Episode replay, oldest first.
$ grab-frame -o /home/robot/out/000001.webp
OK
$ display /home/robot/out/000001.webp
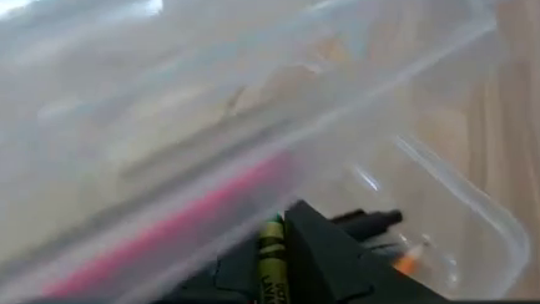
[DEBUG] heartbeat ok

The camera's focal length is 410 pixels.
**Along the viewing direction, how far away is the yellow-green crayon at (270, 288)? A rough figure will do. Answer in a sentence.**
The photo places the yellow-green crayon at (270, 288) at a depth of 3 inches.

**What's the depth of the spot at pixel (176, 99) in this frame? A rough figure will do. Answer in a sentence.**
The scene depth at the spot at pixel (176, 99) is 8 inches.

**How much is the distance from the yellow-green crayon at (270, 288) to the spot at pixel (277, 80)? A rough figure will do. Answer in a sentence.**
The yellow-green crayon at (270, 288) and the spot at pixel (277, 80) are 6 inches apart.

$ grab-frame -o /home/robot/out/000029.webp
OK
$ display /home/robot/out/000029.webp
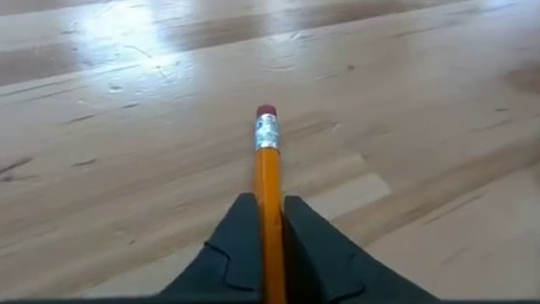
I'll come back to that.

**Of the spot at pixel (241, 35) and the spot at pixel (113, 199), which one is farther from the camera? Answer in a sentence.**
Given the spot at pixel (113, 199) and the spot at pixel (241, 35), the farther one from the lens is the spot at pixel (241, 35).

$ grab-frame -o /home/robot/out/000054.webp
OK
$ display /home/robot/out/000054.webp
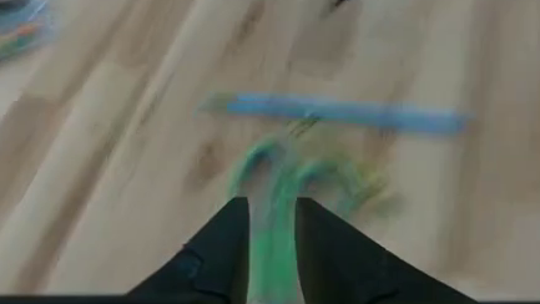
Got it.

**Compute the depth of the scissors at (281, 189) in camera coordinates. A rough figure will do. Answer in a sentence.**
The distance from the camera to the scissors at (281, 189) is 10 inches.

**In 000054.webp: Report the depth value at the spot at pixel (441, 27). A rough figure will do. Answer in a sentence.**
The estimated depth of the spot at pixel (441, 27) from the camera is 13 inches.

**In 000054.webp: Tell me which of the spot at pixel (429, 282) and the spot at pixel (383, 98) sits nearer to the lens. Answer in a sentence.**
In the depth comparison of the spot at pixel (429, 282) and the spot at pixel (383, 98), the closer one is the spot at pixel (429, 282).

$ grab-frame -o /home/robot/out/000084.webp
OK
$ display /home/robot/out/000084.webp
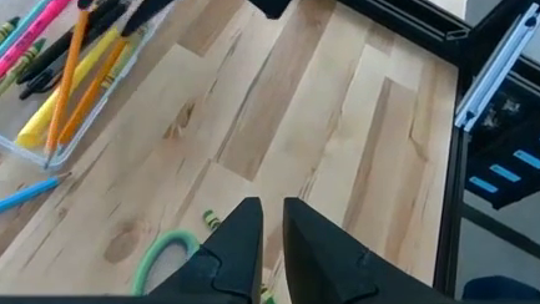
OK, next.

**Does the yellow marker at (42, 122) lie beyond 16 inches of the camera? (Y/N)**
N.

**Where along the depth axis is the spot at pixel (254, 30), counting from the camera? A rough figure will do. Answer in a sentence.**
Seen from the camera, the spot at pixel (254, 30) lies at a depth of 18 inches.

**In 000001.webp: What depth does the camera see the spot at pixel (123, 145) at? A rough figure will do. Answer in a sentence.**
The spot at pixel (123, 145) has a depth from the camera of 7 inches.

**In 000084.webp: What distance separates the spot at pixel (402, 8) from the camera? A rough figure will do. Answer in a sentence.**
The range from the camera to the spot at pixel (402, 8) is 22 inches.

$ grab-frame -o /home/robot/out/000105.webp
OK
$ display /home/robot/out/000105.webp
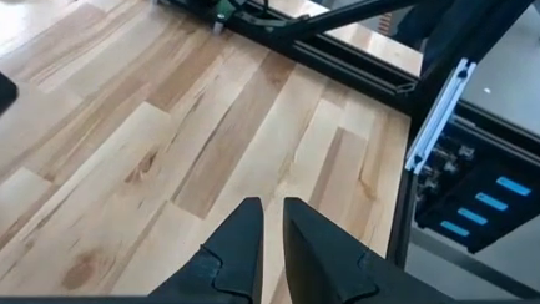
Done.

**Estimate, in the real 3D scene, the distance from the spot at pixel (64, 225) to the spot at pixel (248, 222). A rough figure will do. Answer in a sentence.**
The 3D distance between the spot at pixel (64, 225) and the spot at pixel (248, 222) comes to 12 inches.

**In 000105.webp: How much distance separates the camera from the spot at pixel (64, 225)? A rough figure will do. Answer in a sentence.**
The range from the camera to the spot at pixel (64, 225) is 14 inches.

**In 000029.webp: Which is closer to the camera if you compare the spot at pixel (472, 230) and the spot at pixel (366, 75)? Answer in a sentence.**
Weighing the spot at pixel (472, 230) against the spot at pixel (366, 75) for camera distance, the nearer is the spot at pixel (472, 230).

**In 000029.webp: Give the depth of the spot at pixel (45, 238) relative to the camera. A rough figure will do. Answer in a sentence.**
The scene depth at the spot at pixel (45, 238) is 3 inches.

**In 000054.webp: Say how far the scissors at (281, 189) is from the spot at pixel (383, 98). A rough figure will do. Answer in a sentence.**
Taking depth into account, the scissors at (281, 189) and the spot at pixel (383, 98) are 4 inches apart.

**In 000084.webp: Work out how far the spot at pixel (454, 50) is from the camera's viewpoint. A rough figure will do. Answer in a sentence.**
The distance from the camera to the spot at pixel (454, 50) is 21 inches.

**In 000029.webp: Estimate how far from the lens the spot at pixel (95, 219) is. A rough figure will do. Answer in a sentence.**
From where the picture was taken, the spot at pixel (95, 219) is about 3 inches away.

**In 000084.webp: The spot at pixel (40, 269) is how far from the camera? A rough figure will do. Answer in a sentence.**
The camera sees the spot at pixel (40, 269) at a depth of 10 inches.

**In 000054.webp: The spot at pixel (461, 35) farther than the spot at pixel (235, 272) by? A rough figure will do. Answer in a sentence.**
The distance from the camera to the spot at pixel (461, 35) exceeds that to the spot at pixel (235, 272) by 10 inches.

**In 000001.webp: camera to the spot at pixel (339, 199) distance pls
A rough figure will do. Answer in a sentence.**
The scene depth at the spot at pixel (339, 199) is 7 inches.

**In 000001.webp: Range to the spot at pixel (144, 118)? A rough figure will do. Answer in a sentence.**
The scene depth at the spot at pixel (144, 118) is 8 inches.

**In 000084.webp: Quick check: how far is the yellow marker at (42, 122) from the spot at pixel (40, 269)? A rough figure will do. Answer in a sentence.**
A straight line from the yellow marker at (42, 122) to the spot at pixel (40, 269) would be 4 inches long.

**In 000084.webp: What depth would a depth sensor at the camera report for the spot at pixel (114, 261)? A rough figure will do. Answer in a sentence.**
Along the camera's viewing axis, the spot at pixel (114, 261) is 11 inches out.

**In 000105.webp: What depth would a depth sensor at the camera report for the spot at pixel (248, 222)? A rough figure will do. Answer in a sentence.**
The spot at pixel (248, 222) is at a depth of 3 inches.

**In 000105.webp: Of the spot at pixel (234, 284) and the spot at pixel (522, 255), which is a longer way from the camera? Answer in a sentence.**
Ranking the spot at pixel (234, 284) and the spot at pixel (522, 255) by depth, the farther comes out as the spot at pixel (522, 255).

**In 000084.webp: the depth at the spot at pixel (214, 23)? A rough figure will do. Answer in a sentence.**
The spot at pixel (214, 23) is at a depth of 17 inches.

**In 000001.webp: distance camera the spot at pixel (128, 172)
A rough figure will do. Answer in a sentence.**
The depth of the spot at pixel (128, 172) is 7 inches.

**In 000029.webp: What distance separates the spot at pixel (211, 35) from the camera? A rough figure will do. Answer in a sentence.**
The spot at pixel (211, 35) sits 4 inches from the camera.

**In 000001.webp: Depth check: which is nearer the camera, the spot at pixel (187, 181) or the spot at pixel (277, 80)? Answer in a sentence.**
For the spot at pixel (187, 181) versus the spot at pixel (277, 80), closer to the camera is the spot at pixel (187, 181).

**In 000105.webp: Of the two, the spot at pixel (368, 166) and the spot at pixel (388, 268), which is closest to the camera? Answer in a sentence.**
Checking the spot at pixel (368, 166) against the spot at pixel (388, 268), the one with less depth is the spot at pixel (388, 268).

